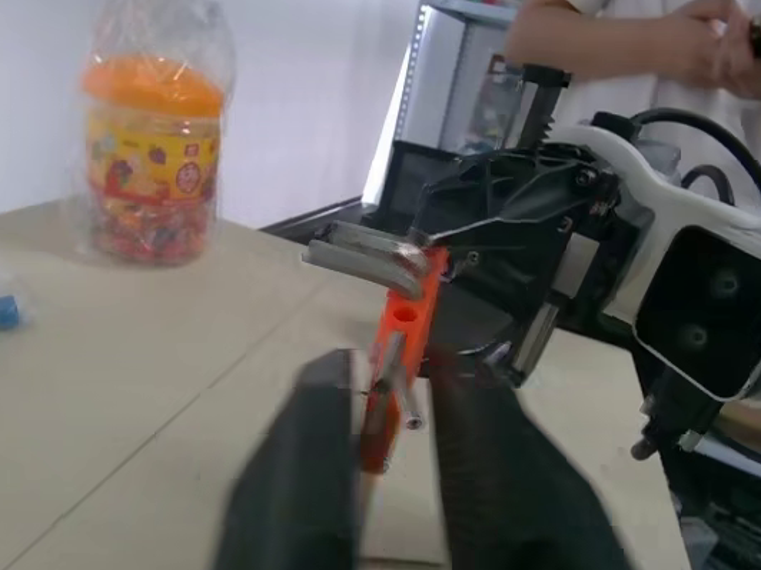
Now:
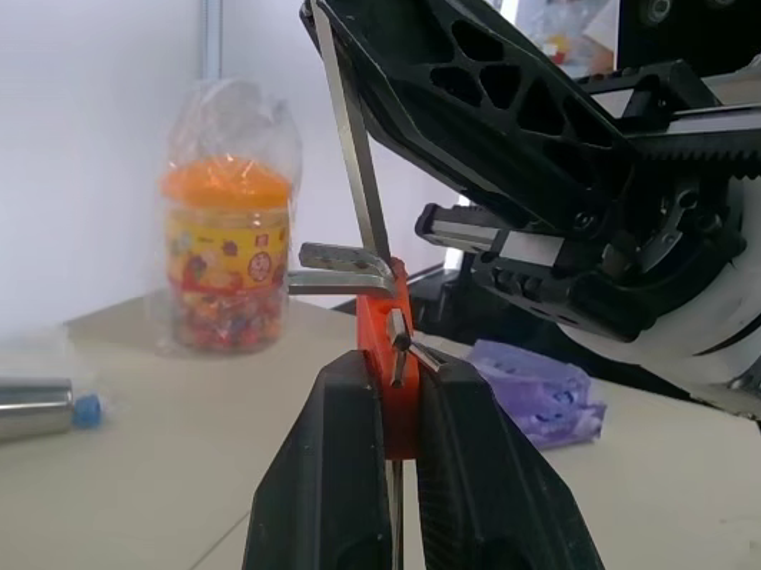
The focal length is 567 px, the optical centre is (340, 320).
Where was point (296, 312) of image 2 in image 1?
[222, 228]
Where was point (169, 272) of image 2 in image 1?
[90, 175]
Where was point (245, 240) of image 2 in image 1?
[174, 148]
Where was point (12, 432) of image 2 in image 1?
out of view
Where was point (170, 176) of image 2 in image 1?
[95, 70]
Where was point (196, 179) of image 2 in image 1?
[124, 77]
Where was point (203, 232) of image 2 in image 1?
[129, 135]
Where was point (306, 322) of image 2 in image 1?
[232, 240]
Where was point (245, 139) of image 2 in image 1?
[177, 39]
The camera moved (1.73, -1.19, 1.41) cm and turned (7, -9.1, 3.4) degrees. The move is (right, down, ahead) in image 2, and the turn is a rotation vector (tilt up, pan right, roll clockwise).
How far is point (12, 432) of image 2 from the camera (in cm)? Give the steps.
Same point in image 1: out of view, so can't triangulate
Estimated depth ≈ 43.8 cm
